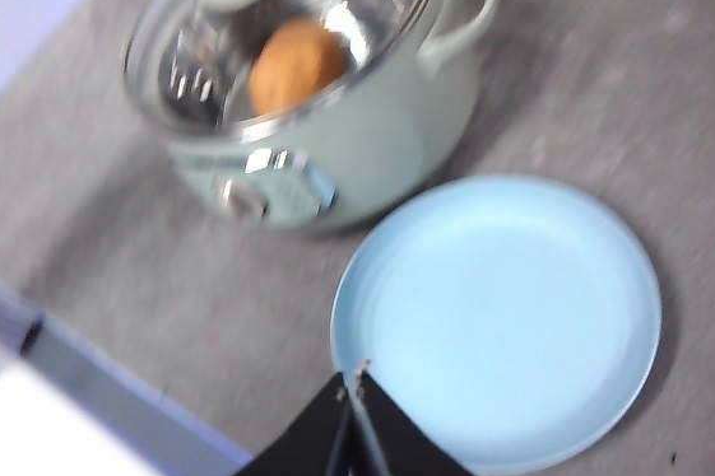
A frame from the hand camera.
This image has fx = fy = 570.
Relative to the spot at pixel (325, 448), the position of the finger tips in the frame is higher.
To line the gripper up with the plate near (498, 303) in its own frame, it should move 9.7 cm to the right and 8.1 cm down.
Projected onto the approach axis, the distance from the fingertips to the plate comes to 22.9 cm.
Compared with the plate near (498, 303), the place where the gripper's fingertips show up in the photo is lower.
